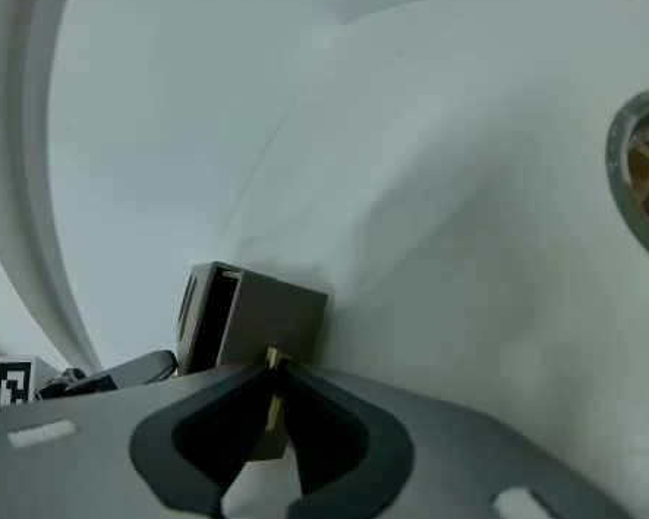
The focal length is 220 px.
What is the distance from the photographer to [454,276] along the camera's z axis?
0.337 ft

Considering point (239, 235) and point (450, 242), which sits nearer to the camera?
point (450, 242)

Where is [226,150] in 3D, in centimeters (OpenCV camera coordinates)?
(-20.7, -24.1, 41.8)

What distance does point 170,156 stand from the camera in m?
0.393

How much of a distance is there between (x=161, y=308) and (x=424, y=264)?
1.052 m

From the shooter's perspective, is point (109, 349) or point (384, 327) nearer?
point (384, 327)

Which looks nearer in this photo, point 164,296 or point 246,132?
point 246,132

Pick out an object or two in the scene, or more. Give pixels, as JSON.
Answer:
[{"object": "small brass knob", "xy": [273, 359]}]

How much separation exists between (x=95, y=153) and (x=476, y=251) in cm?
68.8

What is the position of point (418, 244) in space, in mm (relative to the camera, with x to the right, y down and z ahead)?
(53, -9, 124)

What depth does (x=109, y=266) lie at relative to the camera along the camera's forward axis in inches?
22.22

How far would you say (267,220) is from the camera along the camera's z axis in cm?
31.6

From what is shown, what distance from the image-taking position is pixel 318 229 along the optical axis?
210mm

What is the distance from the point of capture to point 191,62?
278 millimetres

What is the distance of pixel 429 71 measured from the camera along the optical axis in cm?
14.0

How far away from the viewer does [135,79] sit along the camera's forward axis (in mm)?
259

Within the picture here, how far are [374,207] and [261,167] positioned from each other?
34.1cm

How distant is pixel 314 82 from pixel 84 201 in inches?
26.37
